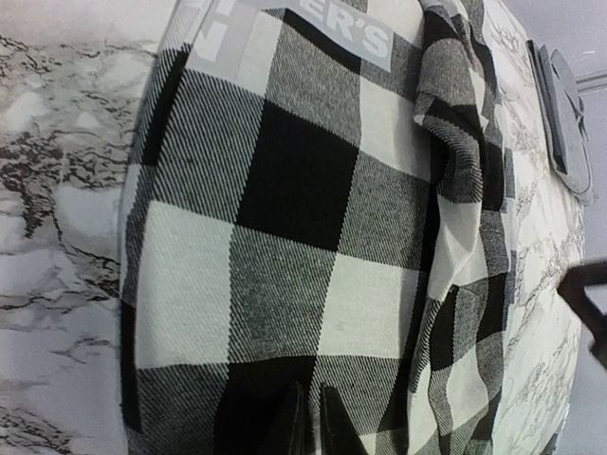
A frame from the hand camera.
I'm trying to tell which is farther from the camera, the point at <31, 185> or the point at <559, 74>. the point at <559, 74>
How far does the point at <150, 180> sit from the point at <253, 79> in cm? 4.2 cm
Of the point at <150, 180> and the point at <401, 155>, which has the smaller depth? the point at <150, 180>
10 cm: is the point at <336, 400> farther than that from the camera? no
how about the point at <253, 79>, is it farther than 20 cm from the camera no
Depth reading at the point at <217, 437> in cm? 7.9 cm
